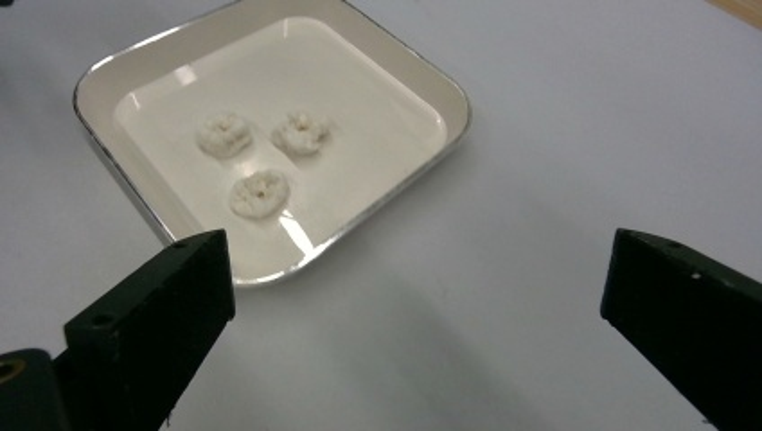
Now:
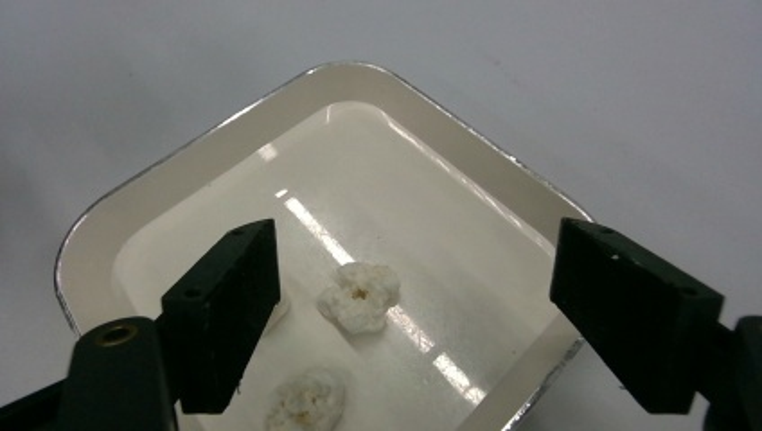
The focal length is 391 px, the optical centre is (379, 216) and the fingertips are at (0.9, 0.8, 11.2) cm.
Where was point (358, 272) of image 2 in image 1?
[301, 114]
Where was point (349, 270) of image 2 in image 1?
[295, 112]
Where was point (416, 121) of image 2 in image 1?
[350, 31]
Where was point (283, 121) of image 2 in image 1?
[248, 24]
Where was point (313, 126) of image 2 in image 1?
[273, 34]
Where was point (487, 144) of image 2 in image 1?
[397, 42]
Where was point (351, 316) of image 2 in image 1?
[295, 138]
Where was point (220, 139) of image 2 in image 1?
[197, 29]
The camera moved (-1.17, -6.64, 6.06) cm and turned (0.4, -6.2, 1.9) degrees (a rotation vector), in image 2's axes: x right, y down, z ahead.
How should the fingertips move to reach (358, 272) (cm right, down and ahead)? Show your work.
In image 1: (301, 114)
Lens distortion: small
With the camera's turn undone = (301, 114) rotated by (-0.4, 6.2, -1.9) degrees = (341, 120)
Shift in y = 120 - 272 = -152 px
Pixels from centre = 120 - 216 = -96 px
Depth = (focal length * move down - pixels from centre * move ahead) / shift = (391 * (-6.64) - (-96) * 6.06) / (-152) = (-2596.24 - (-581.76)) / (-152) = -2014.48 / (-152) = 13.3 cm
Right of the camera = (x - centre x) * depth / focal length = (358 - 379) * 13.3 / 391 = -0.7 cm
Down from the camera = (y - centre y) * depth / focal length = (272 - 216) * 13.3 / 391 = 1.9 cm
From the fingertips = (right, down, depth) - fingertips = (-0.7, 1.9, 13.3) - (0.9, 0.8, 11.2) = (-1.6, 1.1, 2.1) cm
Between the fingers? no
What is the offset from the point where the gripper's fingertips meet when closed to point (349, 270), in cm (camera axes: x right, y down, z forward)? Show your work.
In image 1: (295, 112)
Lens distortion: small
With the camera's turn undone = (295, 112) rotated by (-0.4, 6.2, -1.9) degrees = (335, 119)
Shift in y = 119 - 270 = -151 px
Pixels from centre = 119 - 216 = -97 px
Depth = (focal length * move down - pixels from centre * move ahead) / shift = (391 * (-6.64) - (-97) * 6.06) / (-151) = (-2596.24 - (-587.82)) / (-151) = -2008.42 / (-151) = 13.3 cm
Right of the camera = (x - centre x) * depth / focal length = (349 - 379) * 13.3 / 391 = -1.0 cm
Down from the camera = (y - centre y) * depth / focal length = (270 - 216) * 13.3 / 391 = 1.8 cm
From the fingertips = (right, down, depth) - fingertips = (-1.0, 1.8, 13.3) - (0.9, 0.8, 11.2) = (-1.9, 1.0, 2.1) cm
Between the fingers? no
